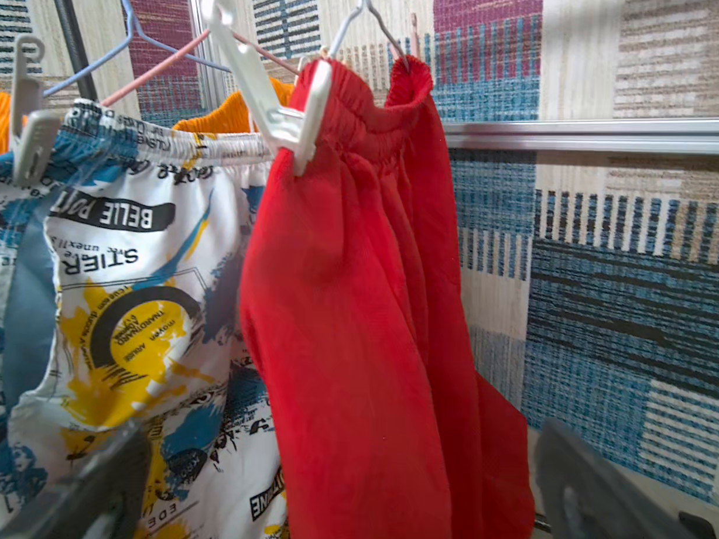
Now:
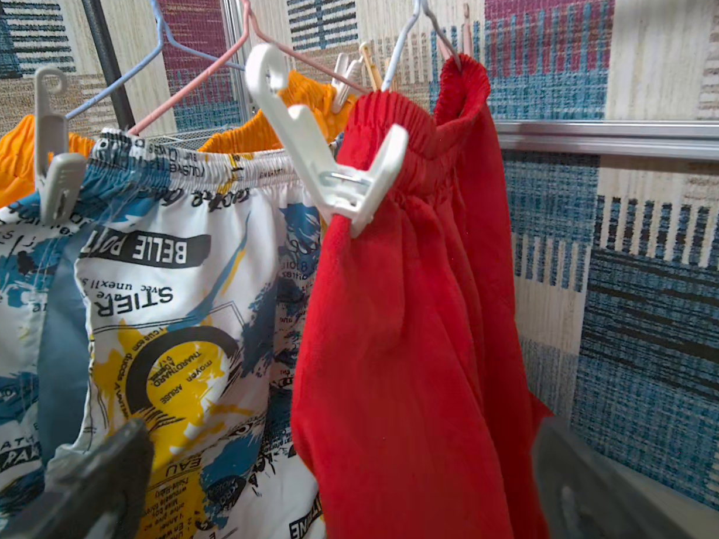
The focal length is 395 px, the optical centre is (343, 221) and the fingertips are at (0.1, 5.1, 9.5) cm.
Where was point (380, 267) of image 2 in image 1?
[321, 200]
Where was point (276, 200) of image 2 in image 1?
[238, 180]
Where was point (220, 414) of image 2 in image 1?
[182, 375]
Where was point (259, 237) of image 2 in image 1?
[221, 211]
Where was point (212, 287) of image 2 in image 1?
[176, 251]
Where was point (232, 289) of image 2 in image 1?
[196, 256]
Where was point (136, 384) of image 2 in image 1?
[101, 341]
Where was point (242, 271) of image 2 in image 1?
[205, 240]
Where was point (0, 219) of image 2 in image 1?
out of view
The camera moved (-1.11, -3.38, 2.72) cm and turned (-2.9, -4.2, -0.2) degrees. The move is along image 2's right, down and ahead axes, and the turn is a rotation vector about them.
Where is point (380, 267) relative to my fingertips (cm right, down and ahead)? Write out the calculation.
In image 1: (321, 200)
Lens distortion: small
With the camera's turn undone = (321, 200) rotated by (2.9, 4.2, 0.2) degrees = (350, 180)
Shift in y = 180 − 267 = -87 px
Pixels from centre = 180 − 221 = -41 px
Depth = (focal length × move down − pixels from centre × move ahead) ÷ shift = (395 × (-3.38) − (-41) × 2.72) ÷ (-87) = (-1335.1 − (-111.52)) ÷ (-87) = -1223.58 ÷ (-87) = 14.1 cm
Right of the camera = (x − centre x) × depth ÷ focal length = (380 − 343) × 14.1 ÷ 395 = 1.3 cm
Down from the camera = (y − centre y) × depth ÷ focal length = (267 − 221) × 14.1 ÷ 395 = 1.6 cm
From the fingertips = (right, down, depth) − fingertips = (1.3, 1.6, 14.1) − (0.1, 5.1, 9.5) = (1.2, -3.5, 4.6) cm
Is that point where the fingertips would close? no
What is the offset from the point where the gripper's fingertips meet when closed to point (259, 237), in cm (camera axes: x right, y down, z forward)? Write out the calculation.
In image 1: (221, 211)
Lens distortion: small
With the camera's turn undone = (221, 211) rotated by (2.9, 4.2, 0.2) degrees = (252, 191)
Shift in y = 191 − 237 = -46 px
Pixels from centre = 191 − 221 = -30 px
Depth = (focal length × move down − pixels from centre × move ahead) ÷ shift = (395 × (-3.38) − (-30) × 2.72) ÷ (-46) = (-1335.1 − (-81.6)) ÷ (-46) = -1253.5 ÷ (-46) = 27.2 cm
Right of the camera = (x − centre x) × depth ÷ focal length = (259 − 343) × 27.2 ÷ 395 = -5.8 cm
Down from the camera = (y − centre y) × depth ÷ focal length = (237 − 221) × 27.2 ÷ 395 = 1.1 cm
From the fingertips = (right, down, depth) − fingertips = (-5.8, 1.1, 27.2) − (0.1, 5.1, 9.5) = (-5.9, -4.0, 17.7) cm
Is that point where the fingertips would close? no
